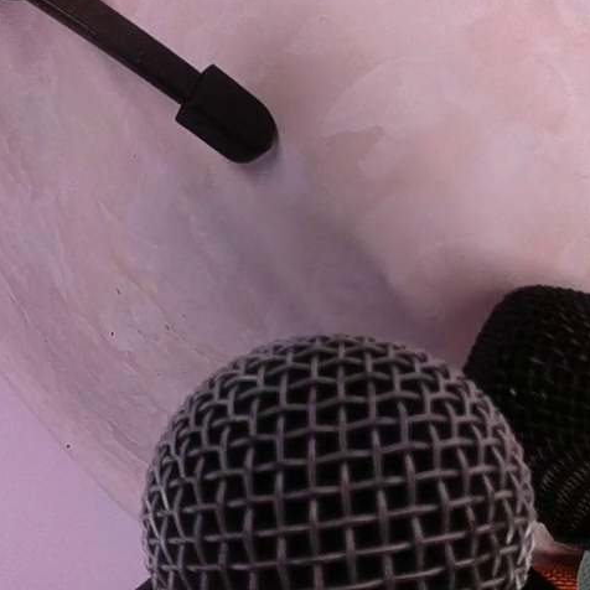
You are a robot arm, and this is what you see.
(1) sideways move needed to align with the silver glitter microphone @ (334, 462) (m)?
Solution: Left 0.002 meters
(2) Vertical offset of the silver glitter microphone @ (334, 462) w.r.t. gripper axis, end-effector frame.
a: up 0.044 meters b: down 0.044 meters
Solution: a
